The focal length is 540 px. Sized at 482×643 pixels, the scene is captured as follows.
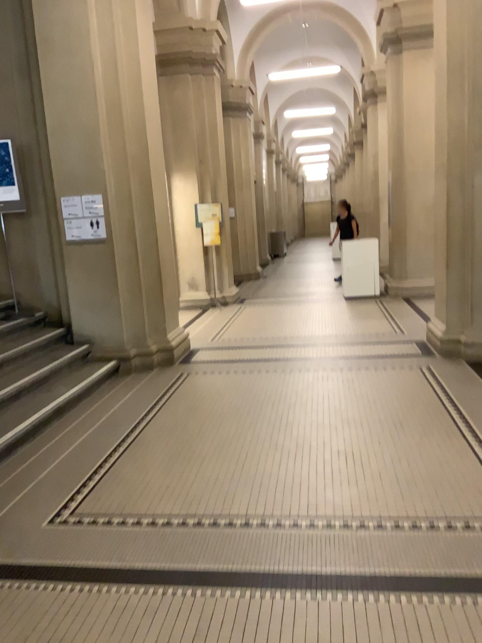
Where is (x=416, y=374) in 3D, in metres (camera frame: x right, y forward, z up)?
(1.57, 4.83, -0.49)

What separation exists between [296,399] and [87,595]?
2.49 metres

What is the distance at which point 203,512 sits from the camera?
279 cm

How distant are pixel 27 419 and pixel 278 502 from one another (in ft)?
6.95

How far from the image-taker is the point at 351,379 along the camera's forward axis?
15.8 ft

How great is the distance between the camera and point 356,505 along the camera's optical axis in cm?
275

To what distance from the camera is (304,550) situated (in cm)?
241

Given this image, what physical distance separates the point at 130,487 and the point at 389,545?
1.47m

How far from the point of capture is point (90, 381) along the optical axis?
16.0 feet

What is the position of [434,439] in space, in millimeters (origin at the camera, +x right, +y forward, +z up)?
(1231, 3449, -767)

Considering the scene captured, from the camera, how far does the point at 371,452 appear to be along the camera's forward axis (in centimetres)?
334

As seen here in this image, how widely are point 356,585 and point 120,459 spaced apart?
1.81m

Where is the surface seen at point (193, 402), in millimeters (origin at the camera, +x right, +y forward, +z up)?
(-404, 4473, -683)

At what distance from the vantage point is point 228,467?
3275 millimetres

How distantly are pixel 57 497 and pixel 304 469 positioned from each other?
4.64 ft

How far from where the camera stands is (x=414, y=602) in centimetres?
205

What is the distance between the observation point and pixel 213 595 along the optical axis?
2166 millimetres
